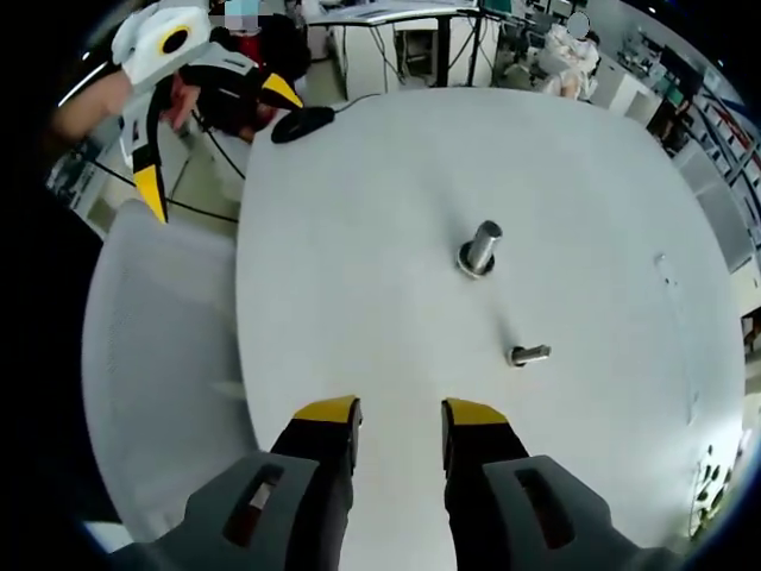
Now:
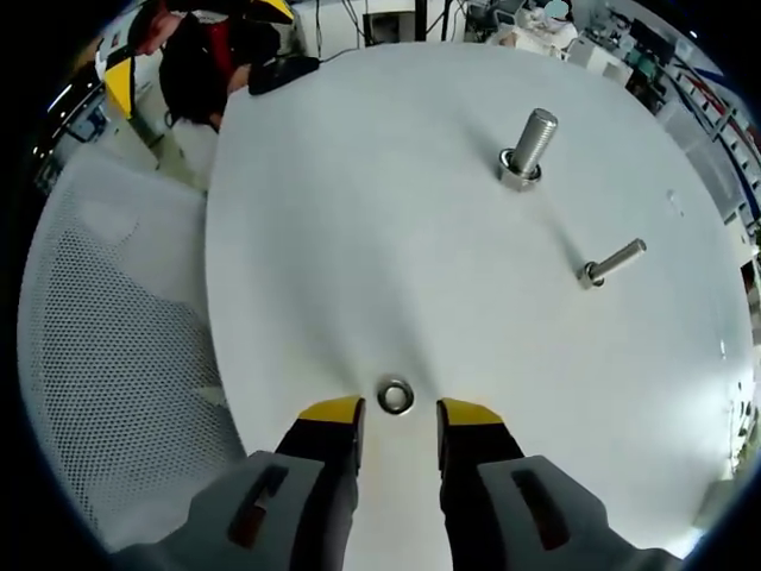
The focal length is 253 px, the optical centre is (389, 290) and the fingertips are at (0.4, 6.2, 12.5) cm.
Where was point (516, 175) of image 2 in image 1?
[469, 270]
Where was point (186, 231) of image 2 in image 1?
[219, 272]
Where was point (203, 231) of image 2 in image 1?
[234, 272]
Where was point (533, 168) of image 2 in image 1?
[482, 266]
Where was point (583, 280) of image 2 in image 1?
[508, 360]
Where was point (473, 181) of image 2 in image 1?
[434, 271]
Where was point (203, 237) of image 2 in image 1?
[234, 277]
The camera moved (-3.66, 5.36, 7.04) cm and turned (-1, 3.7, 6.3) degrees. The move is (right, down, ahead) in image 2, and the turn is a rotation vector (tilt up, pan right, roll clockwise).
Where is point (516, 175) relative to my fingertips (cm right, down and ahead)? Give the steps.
Same point in image 1: (469, 270)
Lens distortion: too large to triangulate
Depth by eye: about 15.0 cm
Right of the camera: about 9.0 cm
Down from the camera: about -8.2 cm
Offset = (right, down, depth) - fingertips = (9.0, -8.2, 15.0) - (0.4, 6.2, 12.5) = (8.6, -14.4, 2.5) cm
Between the fingers? no
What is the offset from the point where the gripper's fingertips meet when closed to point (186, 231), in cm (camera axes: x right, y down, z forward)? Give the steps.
Same point in image 1: (219, 272)
Lens distortion: too large to triangulate
Depth by eye: about 16.8 cm
Right of the camera: about -18.3 cm
Down from the camera: about -5.3 cm
Offset = (right, down, depth) - fingertips = (-18.3, -5.3, 16.8) - (0.4, 6.2, 12.5) = (-18.7, -11.5, 4.3) cm
Between the fingers? no
